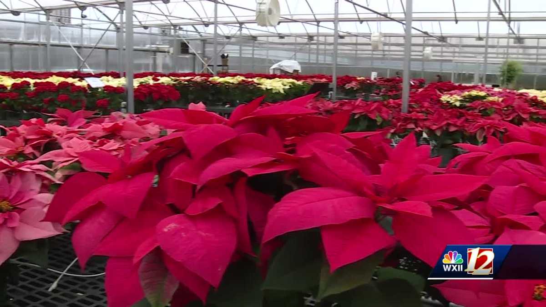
Point (497, 261) is at a depth of 1033 millimetres.
From the viewpoint of this photo, the poinsettia at pixel (371, 198) is 1050 millimetres away.
The range from the camera to the green leaf at pixel (347, 276) is 991 millimetres.
Looking through the camera, point (347, 183) is about 1089 millimetres away.
From the viewpoint of this photo, point (98, 240) is 1102 millimetres away.
The depth of point (354, 236) is 996 millimetres.
